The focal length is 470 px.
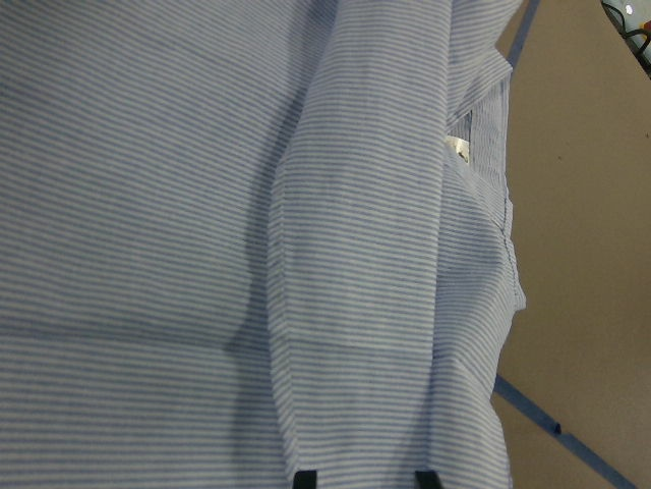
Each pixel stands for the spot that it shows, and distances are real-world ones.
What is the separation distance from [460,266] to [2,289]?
0.192 m

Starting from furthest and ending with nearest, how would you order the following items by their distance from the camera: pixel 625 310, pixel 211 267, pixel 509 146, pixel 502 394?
pixel 625 310, pixel 509 146, pixel 502 394, pixel 211 267

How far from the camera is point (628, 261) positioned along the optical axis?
0.383m

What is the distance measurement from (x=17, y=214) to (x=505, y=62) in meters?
0.297

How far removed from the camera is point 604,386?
12.80 inches

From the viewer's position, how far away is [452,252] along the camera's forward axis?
0.242 meters

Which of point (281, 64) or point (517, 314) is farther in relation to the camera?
point (517, 314)

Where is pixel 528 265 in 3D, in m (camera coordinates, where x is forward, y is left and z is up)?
(0.303, -0.130, -0.014)

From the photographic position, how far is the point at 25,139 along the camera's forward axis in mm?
150

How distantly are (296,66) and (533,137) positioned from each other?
0.199 m

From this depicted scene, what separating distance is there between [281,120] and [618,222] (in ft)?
1.039

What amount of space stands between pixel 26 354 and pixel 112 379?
0.98 inches

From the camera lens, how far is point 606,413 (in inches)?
12.60

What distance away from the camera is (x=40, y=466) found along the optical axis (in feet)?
0.429

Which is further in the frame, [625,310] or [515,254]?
[625,310]

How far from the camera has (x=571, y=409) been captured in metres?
0.297

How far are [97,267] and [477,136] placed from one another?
236mm

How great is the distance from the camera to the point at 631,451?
12.87 inches

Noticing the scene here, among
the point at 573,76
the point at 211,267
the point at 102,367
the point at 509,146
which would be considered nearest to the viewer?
the point at 102,367

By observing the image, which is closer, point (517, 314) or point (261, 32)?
point (261, 32)

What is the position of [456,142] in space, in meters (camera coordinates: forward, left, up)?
(0.287, -0.079, 0.061)

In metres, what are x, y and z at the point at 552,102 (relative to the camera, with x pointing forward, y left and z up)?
(0.365, -0.176, 0.109)

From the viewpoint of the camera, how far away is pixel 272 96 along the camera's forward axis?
21.3 cm
